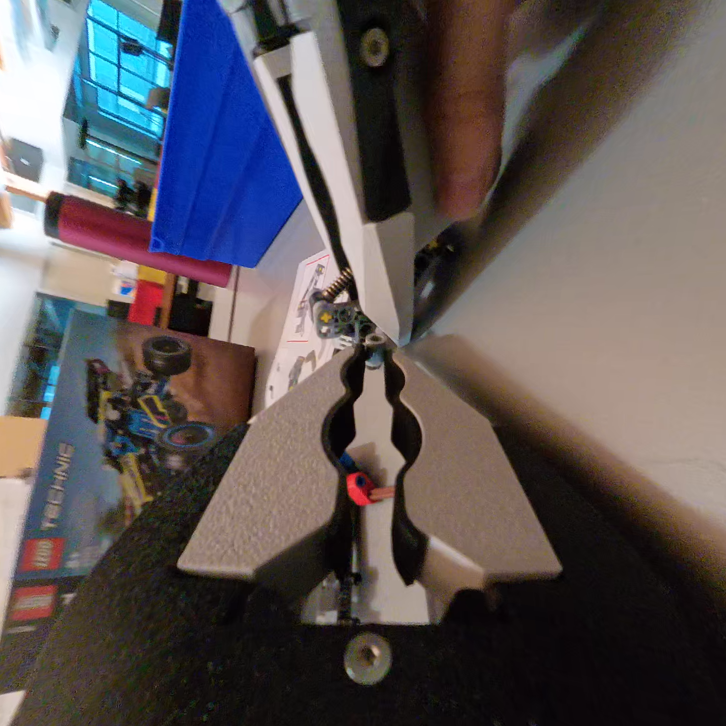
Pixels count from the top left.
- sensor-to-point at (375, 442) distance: 17.1 cm
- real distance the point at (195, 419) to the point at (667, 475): 32.2 cm
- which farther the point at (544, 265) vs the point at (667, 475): The point at (544, 265)
